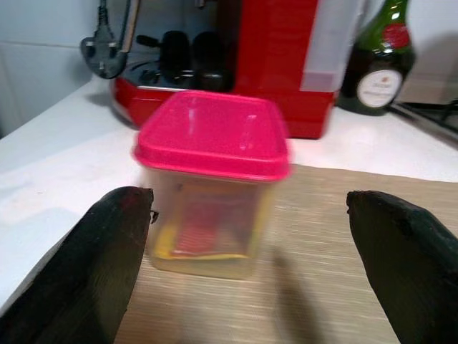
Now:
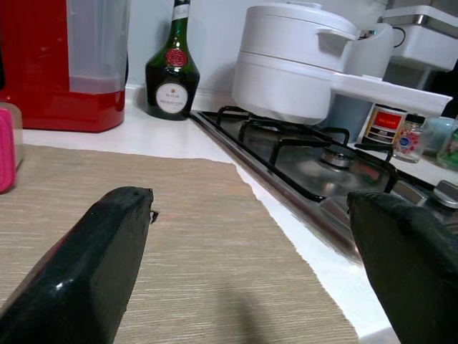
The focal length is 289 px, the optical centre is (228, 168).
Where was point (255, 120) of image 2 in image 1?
out of view
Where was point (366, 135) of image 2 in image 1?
out of view
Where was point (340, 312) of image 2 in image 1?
out of view
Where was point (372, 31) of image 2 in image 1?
out of view
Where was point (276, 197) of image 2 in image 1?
out of view
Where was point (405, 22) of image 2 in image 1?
out of view
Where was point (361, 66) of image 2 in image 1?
out of view
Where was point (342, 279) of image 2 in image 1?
out of view
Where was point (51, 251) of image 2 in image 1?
on the gripper
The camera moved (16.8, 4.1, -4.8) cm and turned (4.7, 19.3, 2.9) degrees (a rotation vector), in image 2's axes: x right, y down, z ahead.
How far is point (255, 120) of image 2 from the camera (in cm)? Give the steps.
In image 1: out of view, so can't triangulate
Depth ≈ 52.4 cm
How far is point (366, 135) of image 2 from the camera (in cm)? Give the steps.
In image 1: out of view, so can't triangulate
Depth ≈ 66.3 cm
